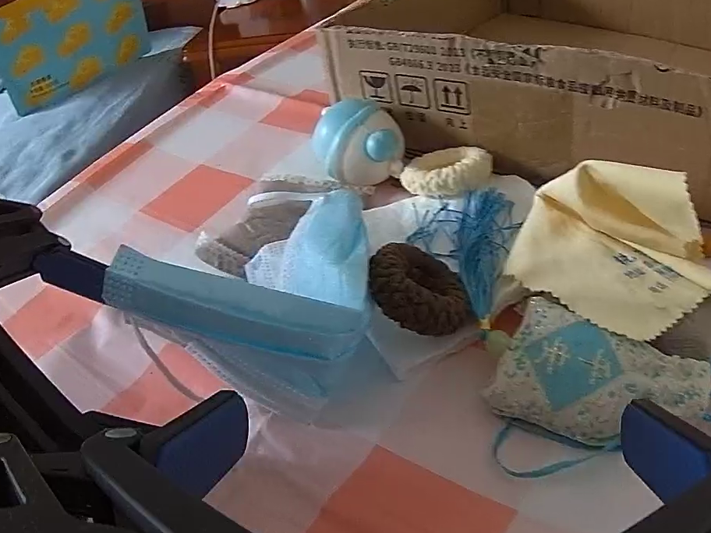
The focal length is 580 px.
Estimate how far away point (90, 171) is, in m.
0.373
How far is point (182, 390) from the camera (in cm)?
21.5
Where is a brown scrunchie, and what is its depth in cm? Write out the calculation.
Position in the image: (415, 288)
Edges: (377, 251), (457, 331)
Apparent size = sqrt((457 - 377)**2 + (331 - 251)**2) = 113 px
Physical size ~ 4.0 cm
Distance = focal length * physical size / apparent size = 580 * 4.0 / 113 = 20.5 cm
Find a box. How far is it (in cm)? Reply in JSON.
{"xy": [544, 63], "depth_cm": 25.2}
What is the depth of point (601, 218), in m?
0.235
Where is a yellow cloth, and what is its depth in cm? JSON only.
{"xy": [610, 239], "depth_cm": 24.6}
